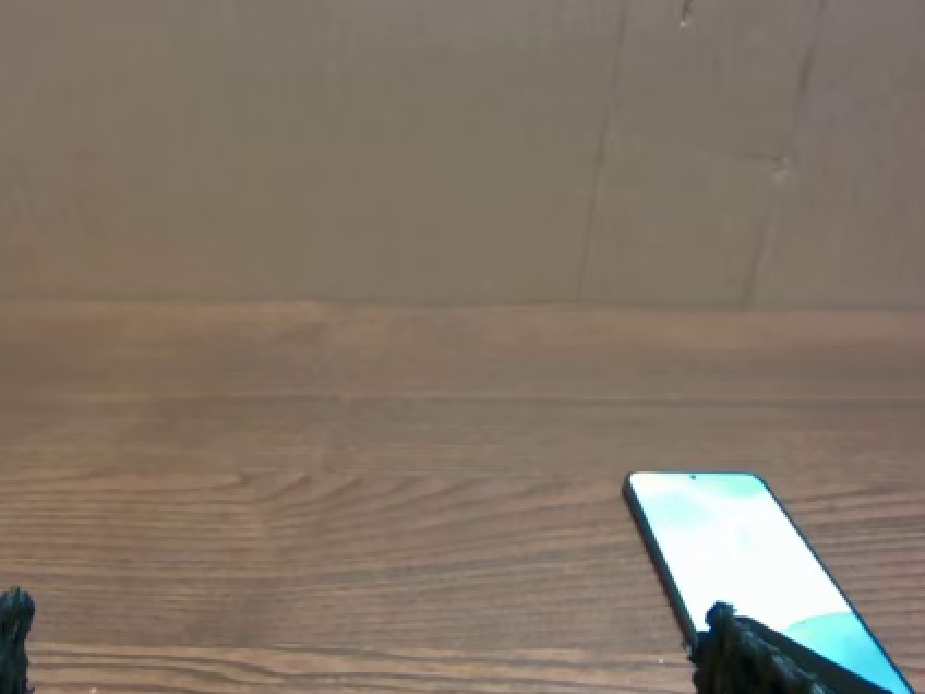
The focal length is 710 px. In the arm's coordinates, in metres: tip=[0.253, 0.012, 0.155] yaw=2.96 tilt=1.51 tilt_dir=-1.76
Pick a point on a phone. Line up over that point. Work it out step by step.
Phone: pixel (734, 557)
Where the gripper would land: below the picture
Error right in the picture: about 0.177 m
Error up in the picture: about 0.187 m
Picture right, in the arm's axes = (cos(yaw), sin(yaw)) = (cos(2.96), sin(2.96)) = (-0.984, 0.181)
Picture up, in the arm's axes = (-sin(yaw), cos(yaw)) = (-0.181, -0.984)
Move = error right * picture right + error up * picture up = 0.177 * (-0.984, 0.181) + 0.187 * (-0.181, -0.984) = (-0.208, -0.152) m
New position = tip + move = (0.253, 0.012) + (-0.208, -0.152) = (0.045, -0.140) m
Length of the move = sqrt((-0.208)^2 + (-0.152)^2) = 0.258 m
Lined up before moving (within 0.02 m)? 0.258 >= 0.02, so no
